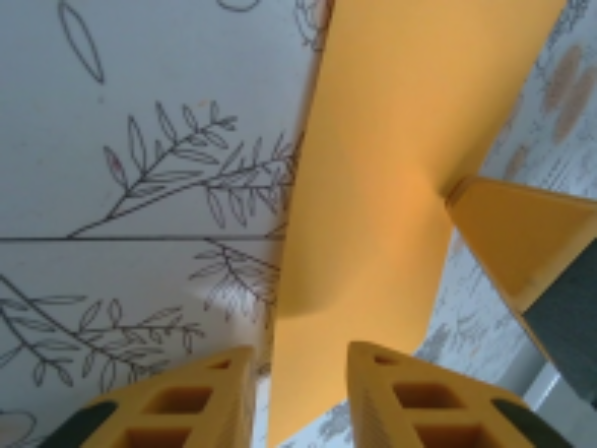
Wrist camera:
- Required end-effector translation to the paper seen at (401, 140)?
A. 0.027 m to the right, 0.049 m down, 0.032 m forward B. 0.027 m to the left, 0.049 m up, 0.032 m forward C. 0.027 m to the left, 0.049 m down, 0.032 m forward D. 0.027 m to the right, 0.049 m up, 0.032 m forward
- D. 0.027 m to the right, 0.049 m up, 0.032 m forward
